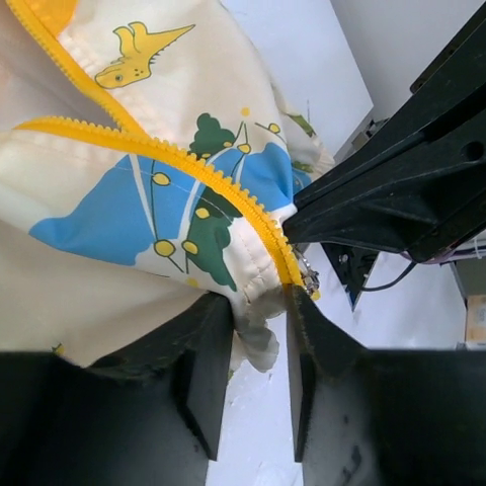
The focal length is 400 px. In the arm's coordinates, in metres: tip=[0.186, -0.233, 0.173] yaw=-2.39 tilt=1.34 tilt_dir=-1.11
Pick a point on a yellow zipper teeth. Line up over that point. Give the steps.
Yellow zipper teeth: pixel (93, 134)
Going straight down, the gripper lands at: (258, 291)
Offset right in the picture ≈ -0.056 m
Offset up in the picture ≈ 0.053 m
Picture right, in the arm's axes = (cos(yaw), sin(yaw)) = (cos(-2.39), sin(-2.39)) = (-0.731, -0.683)
Picture up, in the arm's axes = (-sin(yaw), cos(yaw)) = (0.683, -0.731)
Move = offset right × picture right + offset up × picture up = -0.056 × (-0.731, -0.683) + 0.053 × (0.683, -0.731) = (0.077, 0.000) m
Goal = tip + move = (0.186, -0.233) + (0.077, 0.000) = (0.263, -0.233) m
Distance to move = √(0.077² + 0.000²) = 0.077 m
Lined up already (within 0.02 m)? 0.077 ≥ 0.02, so no
